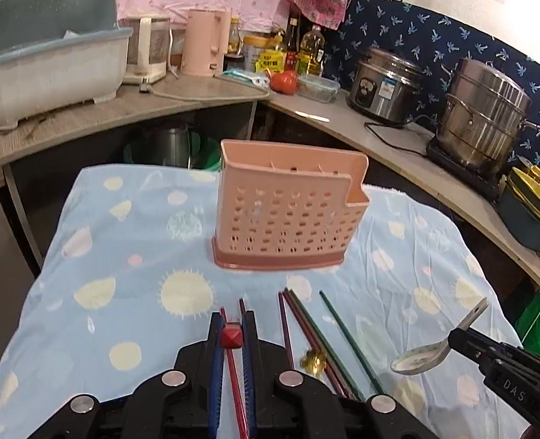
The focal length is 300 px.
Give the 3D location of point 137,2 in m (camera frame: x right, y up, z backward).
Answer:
(-0.383, 0.701, -0.694)

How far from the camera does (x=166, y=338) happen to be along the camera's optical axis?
0.898 ft

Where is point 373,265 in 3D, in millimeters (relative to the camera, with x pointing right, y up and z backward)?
(157, -66, -431)

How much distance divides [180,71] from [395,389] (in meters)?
1.07

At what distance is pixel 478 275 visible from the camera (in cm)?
44.6

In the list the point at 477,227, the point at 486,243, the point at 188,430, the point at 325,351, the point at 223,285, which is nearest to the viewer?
the point at 188,430

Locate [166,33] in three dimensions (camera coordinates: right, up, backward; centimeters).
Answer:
(-29.3, 57.7, -74.9)

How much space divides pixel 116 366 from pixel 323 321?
234 mm

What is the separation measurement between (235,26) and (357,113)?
602 millimetres

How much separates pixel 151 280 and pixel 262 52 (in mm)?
1018

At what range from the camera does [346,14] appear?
112.6 cm

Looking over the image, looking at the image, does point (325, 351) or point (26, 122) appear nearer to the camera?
point (325, 351)

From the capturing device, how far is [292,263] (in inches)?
15.32

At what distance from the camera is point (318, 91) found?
98.9 cm

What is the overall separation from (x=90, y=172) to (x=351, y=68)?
49.82 inches

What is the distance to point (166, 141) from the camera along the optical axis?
84.5cm

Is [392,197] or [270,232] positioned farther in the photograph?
[392,197]

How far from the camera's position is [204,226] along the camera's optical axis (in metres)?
0.42

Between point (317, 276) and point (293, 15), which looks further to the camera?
point (293, 15)

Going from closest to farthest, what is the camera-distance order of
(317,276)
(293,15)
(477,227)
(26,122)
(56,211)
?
(317,276) → (26,122) → (477,227) → (56,211) → (293,15)

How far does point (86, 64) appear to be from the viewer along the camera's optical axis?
19.63 inches

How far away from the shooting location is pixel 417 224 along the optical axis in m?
0.53

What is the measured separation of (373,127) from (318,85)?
23.9 cm
